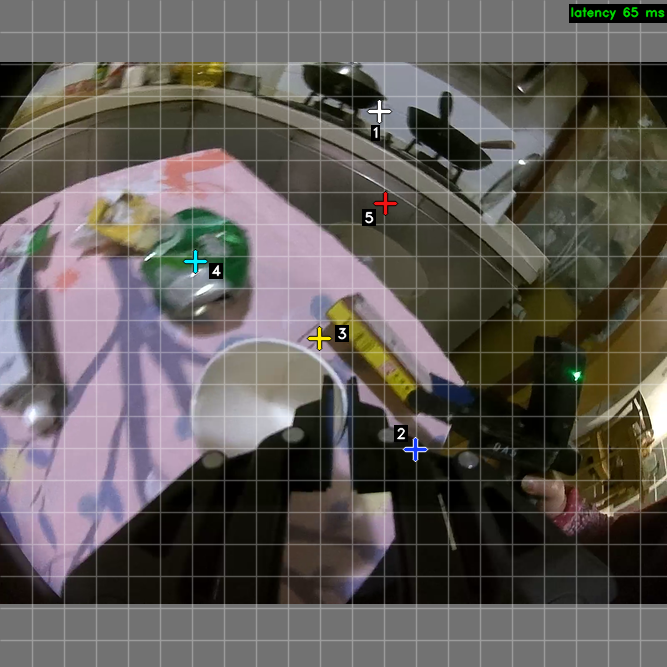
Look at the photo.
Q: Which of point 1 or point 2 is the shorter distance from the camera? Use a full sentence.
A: Weighing point 1 against point 2 for camera distance, the nearer is point 2.
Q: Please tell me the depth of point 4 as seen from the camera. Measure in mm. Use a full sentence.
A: Point 4 sits 158 mm from the camera.
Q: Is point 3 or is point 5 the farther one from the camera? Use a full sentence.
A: In this photo, of point 3 and point 5, the more distant one is point 5.
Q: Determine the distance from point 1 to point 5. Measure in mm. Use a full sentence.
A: The estimated distance from point 5 to point 1 is 644 mm.
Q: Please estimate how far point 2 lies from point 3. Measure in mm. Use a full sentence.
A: As the crow flies, point 2 to point 3 is 180 mm.
